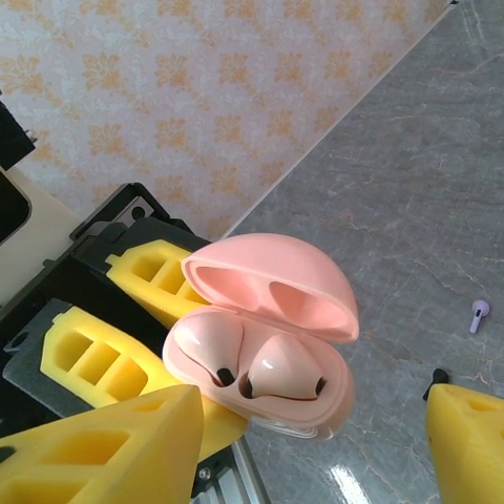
> if the hand moves 6 cm straight ahead, does it still fall short of the pink case @ (281, 286)
no
> My hand camera: how far up or down to the pink case @ (281, 286) from my aim?
Moving 1.4 cm up aligns it.
